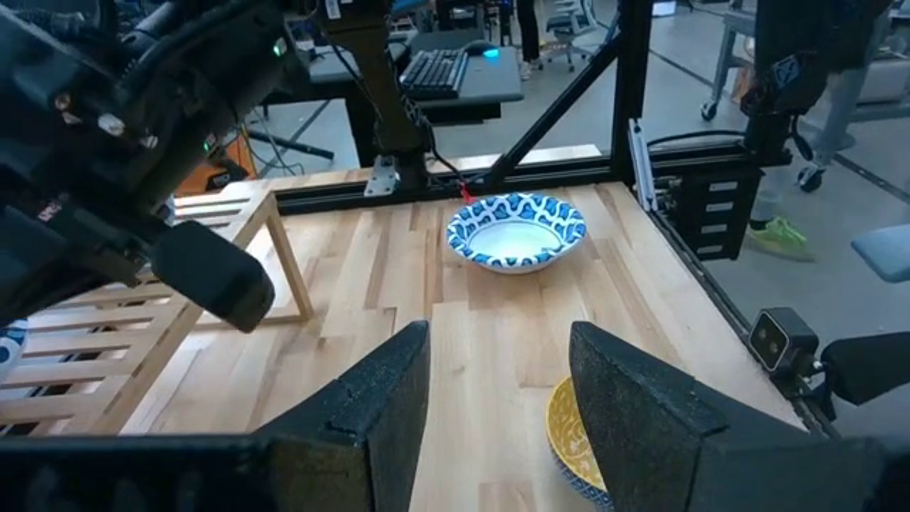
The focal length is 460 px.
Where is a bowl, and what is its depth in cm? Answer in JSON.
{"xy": [514, 232], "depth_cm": 67.2}
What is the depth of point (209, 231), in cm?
18.2
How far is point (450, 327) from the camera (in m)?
0.527
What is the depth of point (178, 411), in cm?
46.2
